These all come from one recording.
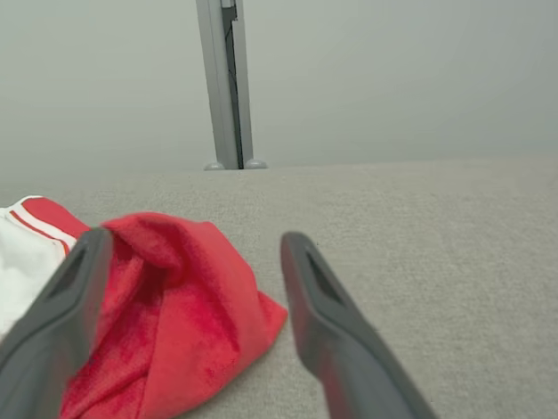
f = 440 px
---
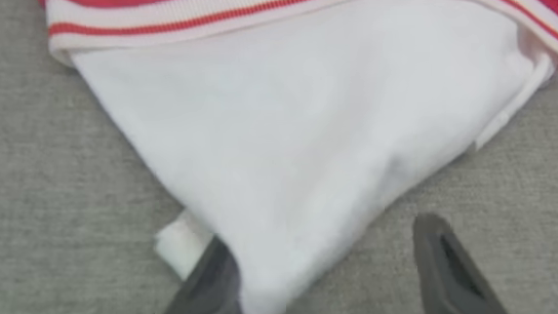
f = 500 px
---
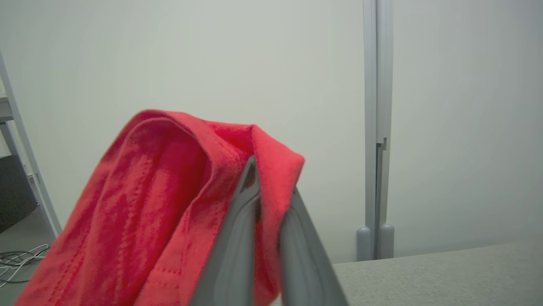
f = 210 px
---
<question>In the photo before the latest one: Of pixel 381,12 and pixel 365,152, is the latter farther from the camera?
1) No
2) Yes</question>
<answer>1) No</answer>
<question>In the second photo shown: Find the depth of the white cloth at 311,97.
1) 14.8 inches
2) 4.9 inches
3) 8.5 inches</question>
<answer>2) 4.9 inches</answer>
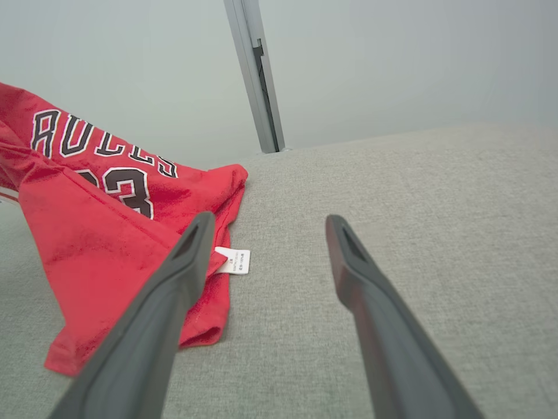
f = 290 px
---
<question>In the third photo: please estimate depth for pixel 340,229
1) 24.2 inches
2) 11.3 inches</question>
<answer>1) 24.2 inches</answer>
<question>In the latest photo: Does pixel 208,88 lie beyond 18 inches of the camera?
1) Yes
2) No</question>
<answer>1) Yes</answer>
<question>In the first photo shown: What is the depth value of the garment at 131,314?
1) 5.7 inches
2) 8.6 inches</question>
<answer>2) 8.6 inches</answer>
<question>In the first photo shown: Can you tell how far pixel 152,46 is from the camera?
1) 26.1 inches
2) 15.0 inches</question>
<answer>1) 26.1 inches</answer>
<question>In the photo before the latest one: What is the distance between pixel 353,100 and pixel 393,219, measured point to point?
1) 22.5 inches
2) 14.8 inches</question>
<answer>2) 14.8 inches</answer>
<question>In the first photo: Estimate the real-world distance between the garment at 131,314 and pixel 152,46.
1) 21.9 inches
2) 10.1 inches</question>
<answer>1) 21.9 inches</answer>
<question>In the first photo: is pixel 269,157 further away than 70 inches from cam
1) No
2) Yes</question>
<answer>1) No</answer>
